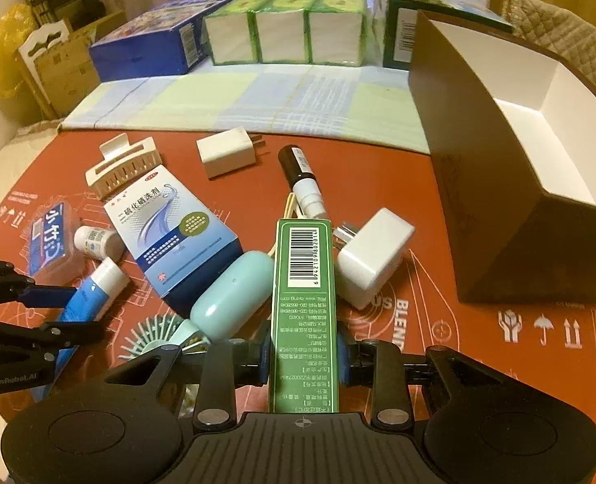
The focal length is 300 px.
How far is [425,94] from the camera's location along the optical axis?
298 mm

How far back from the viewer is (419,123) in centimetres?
32.5

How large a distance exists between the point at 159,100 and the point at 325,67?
25.5cm

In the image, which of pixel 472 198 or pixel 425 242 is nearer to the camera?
pixel 472 198

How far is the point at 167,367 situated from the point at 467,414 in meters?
0.08

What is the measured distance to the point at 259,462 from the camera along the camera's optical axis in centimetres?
4.4

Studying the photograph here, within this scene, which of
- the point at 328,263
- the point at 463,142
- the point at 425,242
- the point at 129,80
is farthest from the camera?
the point at 129,80

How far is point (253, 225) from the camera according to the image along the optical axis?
9.90 inches

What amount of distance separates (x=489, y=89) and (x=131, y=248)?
495mm

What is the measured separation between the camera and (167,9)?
47.0 centimetres

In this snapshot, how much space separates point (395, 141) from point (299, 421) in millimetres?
304

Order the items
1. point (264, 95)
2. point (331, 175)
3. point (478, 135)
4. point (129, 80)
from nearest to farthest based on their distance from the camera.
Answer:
point (478, 135), point (331, 175), point (264, 95), point (129, 80)

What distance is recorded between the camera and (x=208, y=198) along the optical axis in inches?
10.75

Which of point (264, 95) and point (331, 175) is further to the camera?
point (264, 95)

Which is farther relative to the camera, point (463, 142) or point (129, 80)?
point (129, 80)

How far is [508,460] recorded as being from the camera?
35 millimetres

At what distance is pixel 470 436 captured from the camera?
0.04 m

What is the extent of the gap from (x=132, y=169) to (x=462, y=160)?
31.5cm

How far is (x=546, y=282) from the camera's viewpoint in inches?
6.26

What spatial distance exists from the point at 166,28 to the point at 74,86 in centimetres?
93.9

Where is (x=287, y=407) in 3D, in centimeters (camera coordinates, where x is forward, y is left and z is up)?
(10.2, 0.4, -6.1)

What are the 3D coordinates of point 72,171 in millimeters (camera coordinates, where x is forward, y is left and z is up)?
(322, 301, 97)

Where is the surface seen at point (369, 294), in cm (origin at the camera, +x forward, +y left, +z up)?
(18.0, -4.3, -3.1)
